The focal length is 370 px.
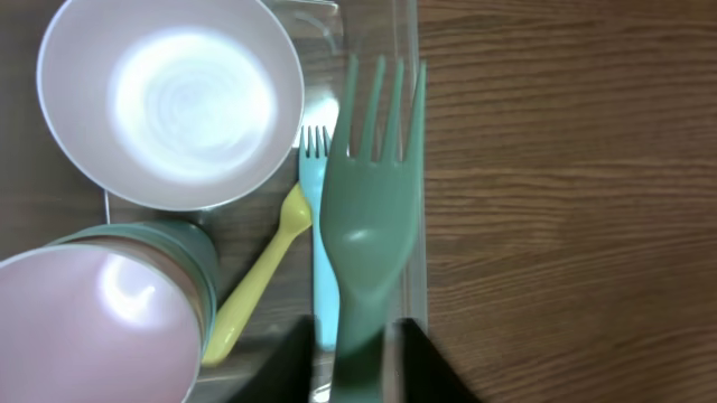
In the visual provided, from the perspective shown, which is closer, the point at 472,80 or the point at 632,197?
the point at 472,80

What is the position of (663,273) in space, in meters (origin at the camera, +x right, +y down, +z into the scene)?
(0.287, 0.067, 0.340)

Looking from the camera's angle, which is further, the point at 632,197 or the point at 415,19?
the point at 632,197

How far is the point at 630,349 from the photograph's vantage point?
0.336m

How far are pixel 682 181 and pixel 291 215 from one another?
1.194 feet

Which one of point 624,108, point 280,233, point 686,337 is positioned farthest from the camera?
point 686,337

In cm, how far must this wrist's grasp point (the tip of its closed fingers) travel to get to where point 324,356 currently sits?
18.9

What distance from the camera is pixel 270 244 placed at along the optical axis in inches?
9.78

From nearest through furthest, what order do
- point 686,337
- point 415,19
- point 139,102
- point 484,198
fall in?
point 139,102 → point 415,19 → point 484,198 → point 686,337

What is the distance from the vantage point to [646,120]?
1.070 feet

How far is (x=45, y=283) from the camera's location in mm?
126

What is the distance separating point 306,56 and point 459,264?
19.5 centimetres

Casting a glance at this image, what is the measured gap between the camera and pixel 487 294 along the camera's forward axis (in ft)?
0.976

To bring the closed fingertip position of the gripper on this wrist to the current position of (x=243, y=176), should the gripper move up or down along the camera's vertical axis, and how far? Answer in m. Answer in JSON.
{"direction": "up", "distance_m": 0.048}

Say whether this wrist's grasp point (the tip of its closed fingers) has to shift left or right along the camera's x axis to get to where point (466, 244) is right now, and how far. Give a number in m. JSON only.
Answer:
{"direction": "right", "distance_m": 0.086}

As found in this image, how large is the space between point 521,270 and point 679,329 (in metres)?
0.191

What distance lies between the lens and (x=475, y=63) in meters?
0.284

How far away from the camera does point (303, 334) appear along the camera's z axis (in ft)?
0.264

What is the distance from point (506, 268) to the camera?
30.0 cm

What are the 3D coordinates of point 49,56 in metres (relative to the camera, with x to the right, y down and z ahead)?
(-0.138, -0.065, 0.160)

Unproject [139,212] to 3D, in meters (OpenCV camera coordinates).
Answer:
(-0.142, 0.006, 0.233)

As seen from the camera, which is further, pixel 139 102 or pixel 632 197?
pixel 632 197

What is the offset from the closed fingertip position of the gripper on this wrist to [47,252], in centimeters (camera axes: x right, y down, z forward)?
(-9.8, -1.8, 1.9)

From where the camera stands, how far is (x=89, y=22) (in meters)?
0.166

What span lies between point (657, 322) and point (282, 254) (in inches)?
14.01

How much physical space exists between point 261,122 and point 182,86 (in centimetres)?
4.8

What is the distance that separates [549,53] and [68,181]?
363mm
